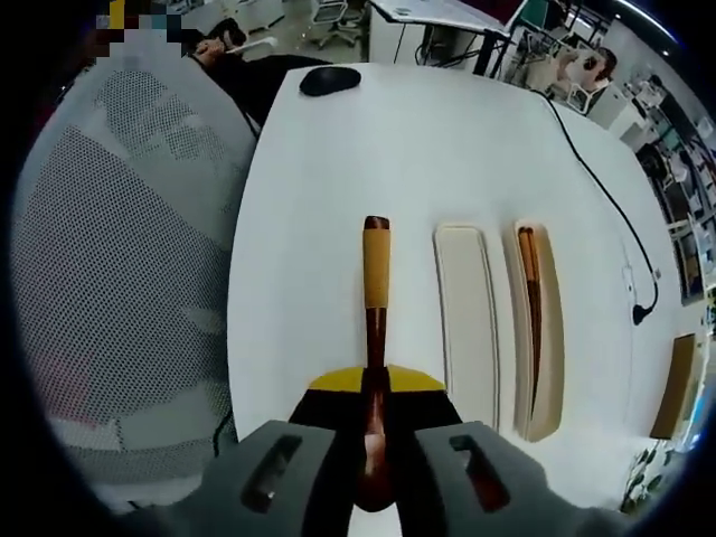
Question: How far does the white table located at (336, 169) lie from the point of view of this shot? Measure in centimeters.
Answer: Around 25.2 centimeters.

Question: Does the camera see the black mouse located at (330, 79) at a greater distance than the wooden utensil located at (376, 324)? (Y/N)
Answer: Y

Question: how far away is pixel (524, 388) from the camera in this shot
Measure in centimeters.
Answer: The camera is 17.2 centimeters from pixel (524, 388).

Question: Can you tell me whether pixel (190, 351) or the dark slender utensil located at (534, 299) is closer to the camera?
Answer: Pixel (190, 351) is closest.

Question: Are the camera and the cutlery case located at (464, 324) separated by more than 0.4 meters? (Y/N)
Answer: N

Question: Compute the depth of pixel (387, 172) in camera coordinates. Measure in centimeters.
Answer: Around 25.2 centimeters.

